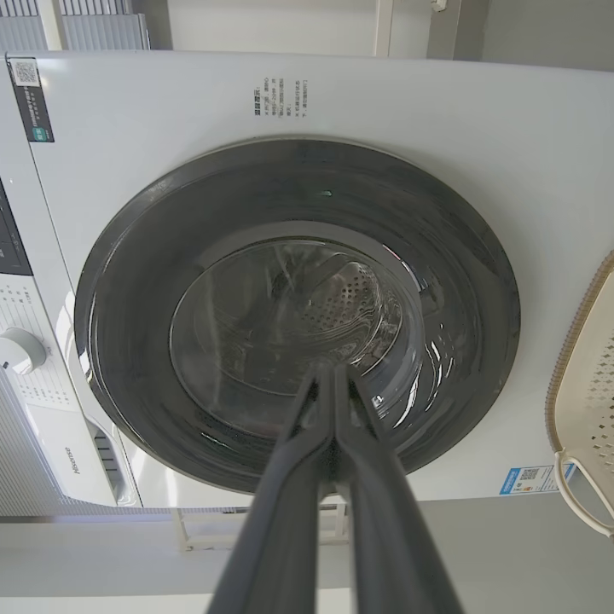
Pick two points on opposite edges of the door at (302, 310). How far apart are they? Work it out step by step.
Physical size ≈ 43.0 cm
Edge pixels: (81, 341), (515, 281)
Size in the image = √((515 - 81)² + (341 - 281)²) = 438 px
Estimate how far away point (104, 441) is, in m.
0.541
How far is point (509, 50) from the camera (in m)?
0.868
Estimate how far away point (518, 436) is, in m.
0.576
